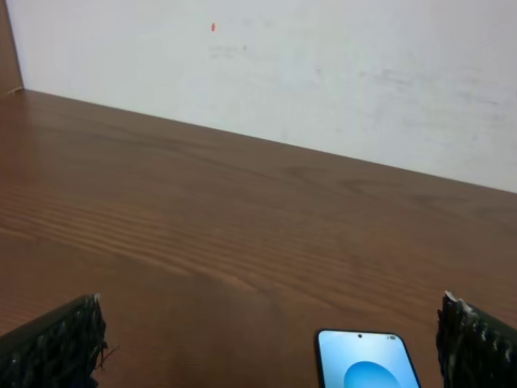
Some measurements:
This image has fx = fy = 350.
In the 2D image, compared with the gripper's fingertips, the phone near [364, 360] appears lower.
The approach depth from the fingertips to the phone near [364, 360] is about 12cm.
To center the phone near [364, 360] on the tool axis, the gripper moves 7cm to the right and 16cm down.
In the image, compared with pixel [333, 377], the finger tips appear higher.
